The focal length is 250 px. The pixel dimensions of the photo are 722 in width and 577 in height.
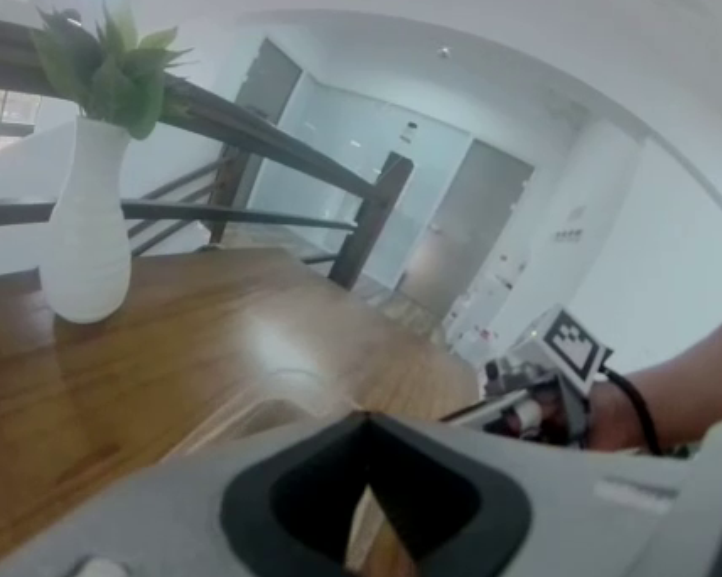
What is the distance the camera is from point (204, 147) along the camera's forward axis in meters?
1.78

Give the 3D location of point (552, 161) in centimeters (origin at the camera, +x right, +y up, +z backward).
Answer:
(259.7, 171.8, -276.5)

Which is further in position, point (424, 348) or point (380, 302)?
point (380, 302)

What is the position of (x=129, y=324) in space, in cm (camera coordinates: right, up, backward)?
(-26.6, -4.2, -23.0)

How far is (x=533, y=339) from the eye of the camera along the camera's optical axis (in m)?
0.18

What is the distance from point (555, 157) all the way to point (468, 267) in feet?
6.52

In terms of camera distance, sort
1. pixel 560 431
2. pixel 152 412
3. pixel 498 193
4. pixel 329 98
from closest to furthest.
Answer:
pixel 560 431, pixel 152 412, pixel 498 193, pixel 329 98

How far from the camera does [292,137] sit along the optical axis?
622mm

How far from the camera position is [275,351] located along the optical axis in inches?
12.98

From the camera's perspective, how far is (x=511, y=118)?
2818 mm

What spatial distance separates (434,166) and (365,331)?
354.7 cm

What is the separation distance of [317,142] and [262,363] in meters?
4.34

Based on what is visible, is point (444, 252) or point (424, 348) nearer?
point (424, 348)

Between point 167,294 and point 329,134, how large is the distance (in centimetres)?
423.9

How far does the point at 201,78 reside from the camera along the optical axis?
225.5 centimetres

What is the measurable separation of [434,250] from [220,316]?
3.58 metres

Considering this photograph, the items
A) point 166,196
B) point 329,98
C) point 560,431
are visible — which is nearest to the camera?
point 560,431

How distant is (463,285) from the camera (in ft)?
11.79

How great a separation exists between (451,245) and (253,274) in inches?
136.09

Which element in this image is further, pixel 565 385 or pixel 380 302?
pixel 380 302

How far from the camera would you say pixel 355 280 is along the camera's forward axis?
6.226 feet

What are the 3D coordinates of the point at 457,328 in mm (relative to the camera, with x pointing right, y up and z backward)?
(1171, -480, -2952)

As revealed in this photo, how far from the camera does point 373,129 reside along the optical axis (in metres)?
3.50
